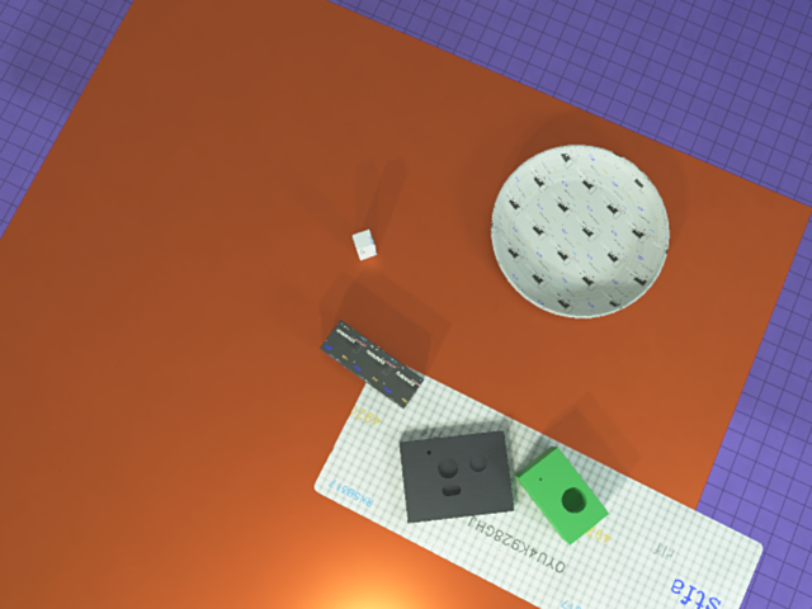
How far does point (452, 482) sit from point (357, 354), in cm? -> 23.7 centimeters
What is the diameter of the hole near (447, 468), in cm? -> 3.0 centimeters
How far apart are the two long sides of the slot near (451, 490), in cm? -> 1.5 centimeters
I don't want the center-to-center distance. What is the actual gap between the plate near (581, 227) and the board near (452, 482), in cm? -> 19.2 centimeters
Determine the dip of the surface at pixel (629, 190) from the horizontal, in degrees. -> 25 deg
